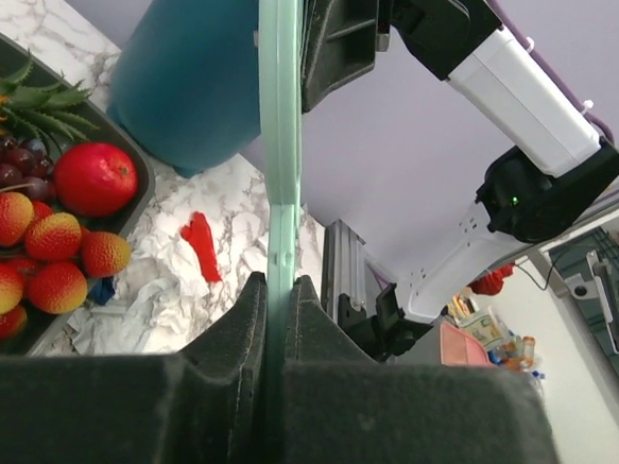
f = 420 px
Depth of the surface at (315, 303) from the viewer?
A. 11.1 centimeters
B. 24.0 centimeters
A. 11.1 centimeters
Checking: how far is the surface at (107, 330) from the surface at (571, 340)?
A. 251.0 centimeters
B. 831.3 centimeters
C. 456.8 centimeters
A. 251.0 centimeters
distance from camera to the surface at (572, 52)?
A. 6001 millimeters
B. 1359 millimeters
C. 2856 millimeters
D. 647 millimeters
D. 647 millimeters
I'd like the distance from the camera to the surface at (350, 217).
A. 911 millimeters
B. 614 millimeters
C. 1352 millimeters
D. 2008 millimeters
A. 911 millimeters
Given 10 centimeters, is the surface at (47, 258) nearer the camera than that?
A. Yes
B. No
B. No
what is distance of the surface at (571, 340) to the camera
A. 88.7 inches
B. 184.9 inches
A. 88.7 inches
